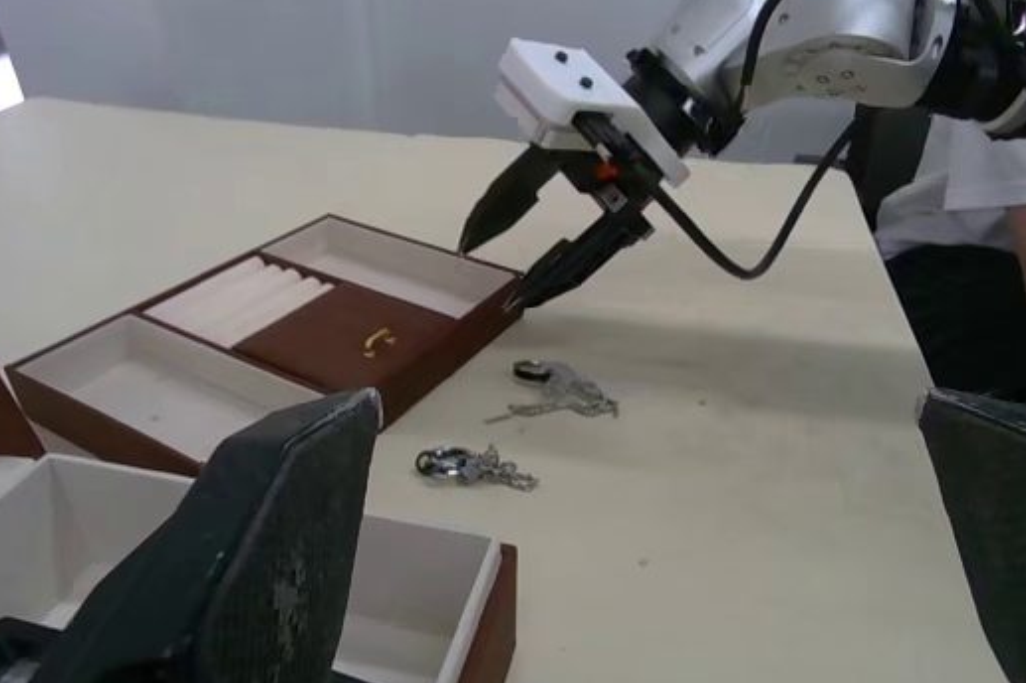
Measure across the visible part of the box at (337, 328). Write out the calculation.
Actual size ≈ 23.1 cm
Endpoints: (85, 448), (479, 262)
Size in pixels = √((479 - 85)² + (448 - 262)²) = 436 px
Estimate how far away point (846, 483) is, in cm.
36.1
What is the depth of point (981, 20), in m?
0.339
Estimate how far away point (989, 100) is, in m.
0.353
